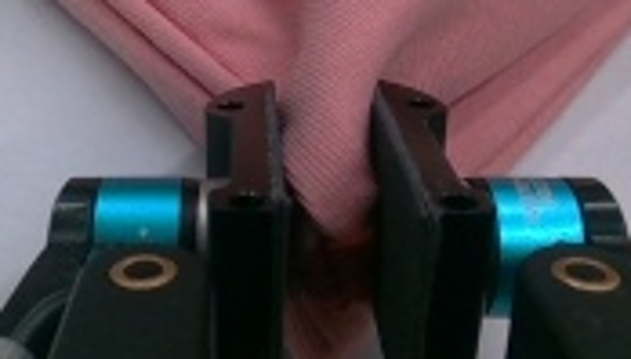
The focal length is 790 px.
By my estimate, the spot at pixel <103, 23> is 108 mm from the camera.
By my estimate, the spot at pixel <422, 81> is 107 mm from the camera.
By my estimate, the spot at pixel <375, 5> is 100 mm from the camera.
By my estimate, the spot at pixel <135, 5> is 103 mm from the camera.
By my estimate, the spot at pixel <368, 353> is 96 mm from the camera.
By my estimate, the spot at pixel <614, 34> is 141 mm from the camera.
From the lens, the spot at pixel <386, 339> is about 90 mm away.
In the real scene, the spot at pixel <386, 339> and the spot at pixel <422, 81> are separated by 36 mm, point to point.
